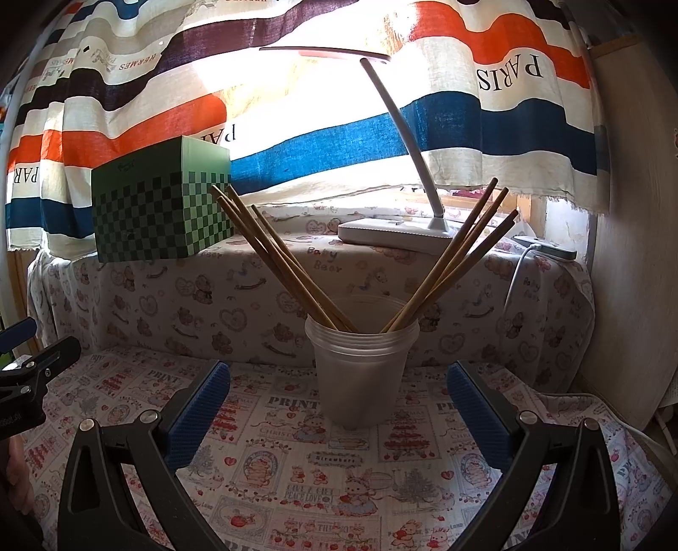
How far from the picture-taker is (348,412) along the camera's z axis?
0.213 meters

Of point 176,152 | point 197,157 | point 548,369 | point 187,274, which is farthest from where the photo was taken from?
point 548,369

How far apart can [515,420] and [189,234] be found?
30.1 centimetres

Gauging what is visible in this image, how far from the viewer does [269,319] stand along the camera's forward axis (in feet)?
0.950

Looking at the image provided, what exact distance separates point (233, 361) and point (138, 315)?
0.161 m

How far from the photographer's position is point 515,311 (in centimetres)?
27.9

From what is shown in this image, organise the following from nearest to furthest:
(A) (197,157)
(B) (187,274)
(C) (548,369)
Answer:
(A) (197,157), (B) (187,274), (C) (548,369)

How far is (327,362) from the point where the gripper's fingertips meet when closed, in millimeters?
74

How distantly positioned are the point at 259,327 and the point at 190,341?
0.108 metres

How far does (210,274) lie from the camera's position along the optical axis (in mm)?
271

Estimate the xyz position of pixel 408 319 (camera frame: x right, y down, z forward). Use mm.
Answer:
(51, 25, 185)

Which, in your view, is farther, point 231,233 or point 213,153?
point 231,233

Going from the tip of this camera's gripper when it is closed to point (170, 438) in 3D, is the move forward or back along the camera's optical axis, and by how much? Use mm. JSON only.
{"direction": "back", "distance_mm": 74}

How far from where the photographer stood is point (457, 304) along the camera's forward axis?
27.5 centimetres

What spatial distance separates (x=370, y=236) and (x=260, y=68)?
0.343 metres

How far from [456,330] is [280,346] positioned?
0.697 feet

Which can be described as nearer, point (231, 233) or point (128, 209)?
point (128, 209)

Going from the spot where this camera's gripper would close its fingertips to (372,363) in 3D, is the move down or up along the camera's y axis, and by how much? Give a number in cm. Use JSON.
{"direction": "down", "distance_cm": 2.1}

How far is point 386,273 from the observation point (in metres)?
0.268

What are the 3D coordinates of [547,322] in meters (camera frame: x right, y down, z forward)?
(0.295, 0.051, 0.280)

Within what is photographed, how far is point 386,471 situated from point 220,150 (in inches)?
15.99

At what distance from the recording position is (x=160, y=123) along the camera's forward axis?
0.869 ft

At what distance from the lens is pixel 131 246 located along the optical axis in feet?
0.780

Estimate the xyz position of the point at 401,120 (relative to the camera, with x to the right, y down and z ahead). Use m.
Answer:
(0.069, -0.184, 0.241)

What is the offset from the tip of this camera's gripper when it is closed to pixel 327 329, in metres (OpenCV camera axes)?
(-0.010, -0.005, 0.060)

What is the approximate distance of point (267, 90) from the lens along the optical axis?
31.5 cm

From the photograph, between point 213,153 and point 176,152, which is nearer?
point 176,152
